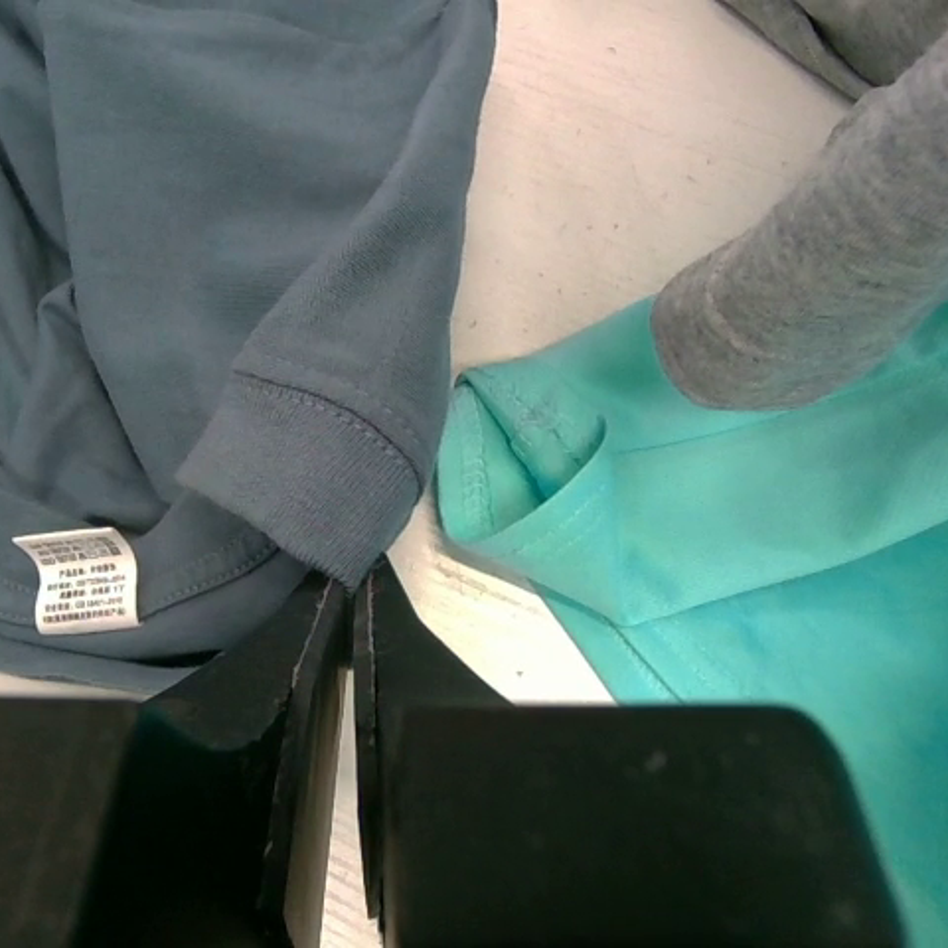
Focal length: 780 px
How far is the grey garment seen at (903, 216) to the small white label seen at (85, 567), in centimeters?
17.5
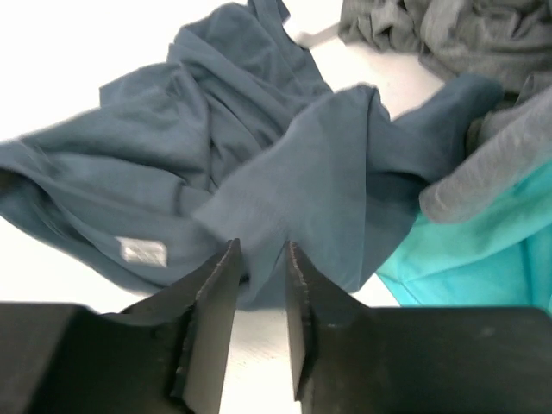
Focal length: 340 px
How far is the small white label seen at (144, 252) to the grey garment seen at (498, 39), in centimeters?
36.7
